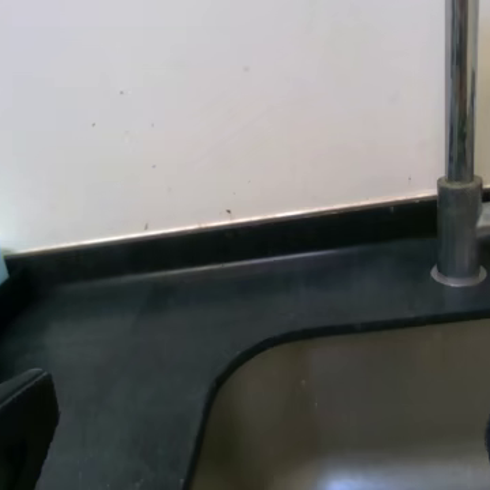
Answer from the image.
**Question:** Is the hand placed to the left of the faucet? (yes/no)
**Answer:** Yes.

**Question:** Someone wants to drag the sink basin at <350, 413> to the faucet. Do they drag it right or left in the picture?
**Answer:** right

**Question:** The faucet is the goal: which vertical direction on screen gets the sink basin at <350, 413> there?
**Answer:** up

